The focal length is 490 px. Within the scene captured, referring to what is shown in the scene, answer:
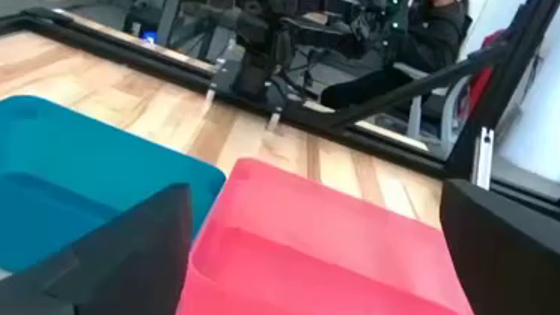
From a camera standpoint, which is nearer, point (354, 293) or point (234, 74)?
point (354, 293)

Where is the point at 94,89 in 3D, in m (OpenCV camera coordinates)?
(-0.249, -0.091, 0.642)

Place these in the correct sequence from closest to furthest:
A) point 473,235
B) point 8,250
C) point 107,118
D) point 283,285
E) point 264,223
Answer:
point 473,235
point 8,250
point 283,285
point 264,223
point 107,118

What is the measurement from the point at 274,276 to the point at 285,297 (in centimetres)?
2.3

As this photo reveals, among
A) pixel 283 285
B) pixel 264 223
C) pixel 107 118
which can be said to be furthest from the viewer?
pixel 107 118

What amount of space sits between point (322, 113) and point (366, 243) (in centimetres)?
38.8

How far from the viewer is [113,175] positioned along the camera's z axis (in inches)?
16.39

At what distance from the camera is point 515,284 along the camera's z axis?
0.081 metres

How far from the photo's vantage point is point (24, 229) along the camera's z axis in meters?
0.301

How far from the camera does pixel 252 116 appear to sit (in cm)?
78.3

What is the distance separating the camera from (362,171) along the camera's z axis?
0.750 meters

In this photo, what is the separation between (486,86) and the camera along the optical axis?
0.805m

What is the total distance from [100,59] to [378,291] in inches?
22.00

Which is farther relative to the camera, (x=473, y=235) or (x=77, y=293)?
(x=473, y=235)

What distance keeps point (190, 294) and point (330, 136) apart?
1.900ft

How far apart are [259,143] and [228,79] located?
0.171m

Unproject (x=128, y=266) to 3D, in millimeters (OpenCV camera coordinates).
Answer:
(-22, 16, 73)

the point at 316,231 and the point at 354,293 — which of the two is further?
the point at 316,231

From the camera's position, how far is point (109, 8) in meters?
3.123

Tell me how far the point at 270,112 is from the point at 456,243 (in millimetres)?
719

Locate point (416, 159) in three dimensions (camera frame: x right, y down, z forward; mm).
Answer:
(238, 1, 862)

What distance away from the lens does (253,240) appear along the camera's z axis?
45.3 centimetres

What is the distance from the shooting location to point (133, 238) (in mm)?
78
